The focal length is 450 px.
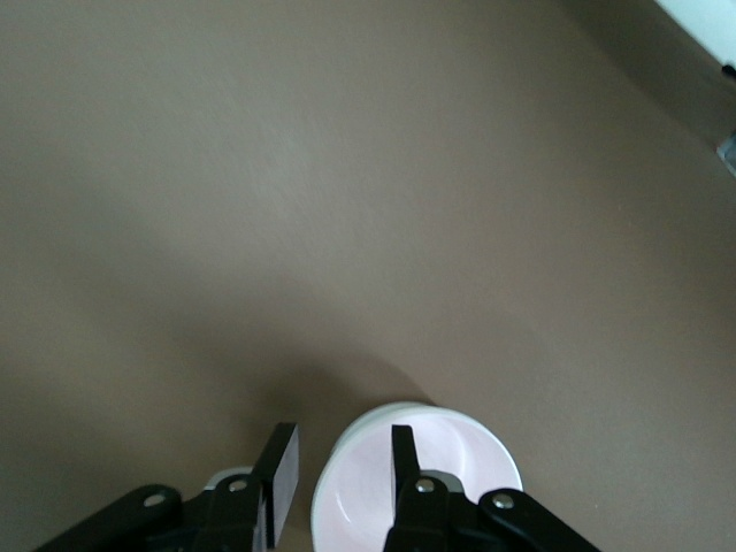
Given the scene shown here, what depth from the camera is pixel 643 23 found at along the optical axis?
0.30 m

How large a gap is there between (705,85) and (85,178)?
1.343ft

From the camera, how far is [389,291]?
28.3cm

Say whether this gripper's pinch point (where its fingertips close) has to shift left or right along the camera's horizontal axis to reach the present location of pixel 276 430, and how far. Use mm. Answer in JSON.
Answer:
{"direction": "left", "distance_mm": 24}

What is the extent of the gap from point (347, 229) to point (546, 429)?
196 millimetres

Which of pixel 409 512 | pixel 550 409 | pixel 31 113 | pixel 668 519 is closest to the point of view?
pixel 409 512

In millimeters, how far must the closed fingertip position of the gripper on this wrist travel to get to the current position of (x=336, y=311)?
123

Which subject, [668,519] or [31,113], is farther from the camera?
[668,519]

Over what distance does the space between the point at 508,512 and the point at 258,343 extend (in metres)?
0.20

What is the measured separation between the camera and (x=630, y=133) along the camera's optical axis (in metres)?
0.30

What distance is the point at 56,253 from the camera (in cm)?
24.9

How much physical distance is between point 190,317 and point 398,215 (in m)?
0.14

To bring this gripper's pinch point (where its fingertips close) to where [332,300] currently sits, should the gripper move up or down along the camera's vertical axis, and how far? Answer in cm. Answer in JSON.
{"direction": "up", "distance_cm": 5.0}

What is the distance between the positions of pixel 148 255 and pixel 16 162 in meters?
0.08

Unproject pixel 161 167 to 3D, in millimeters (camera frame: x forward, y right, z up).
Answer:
(255, -121, 65)

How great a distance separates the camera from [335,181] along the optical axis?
272 mm

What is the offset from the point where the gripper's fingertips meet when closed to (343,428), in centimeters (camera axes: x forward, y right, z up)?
(12.0, -0.8, -3.2)

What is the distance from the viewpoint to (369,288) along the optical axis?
0.28 metres

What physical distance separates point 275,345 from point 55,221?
0.14 metres

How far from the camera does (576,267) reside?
0.30m

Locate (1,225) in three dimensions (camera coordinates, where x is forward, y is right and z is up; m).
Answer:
(0.243, -0.203, 0.030)

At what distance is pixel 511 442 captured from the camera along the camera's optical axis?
1.002 ft

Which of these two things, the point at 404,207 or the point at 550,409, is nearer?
the point at 404,207

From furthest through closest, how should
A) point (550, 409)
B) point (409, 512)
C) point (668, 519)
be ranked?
point (668, 519)
point (550, 409)
point (409, 512)

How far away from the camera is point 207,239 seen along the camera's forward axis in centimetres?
26.2

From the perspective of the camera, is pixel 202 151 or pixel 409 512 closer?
pixel 409 512

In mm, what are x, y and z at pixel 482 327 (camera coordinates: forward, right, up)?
(296, 74, -31)
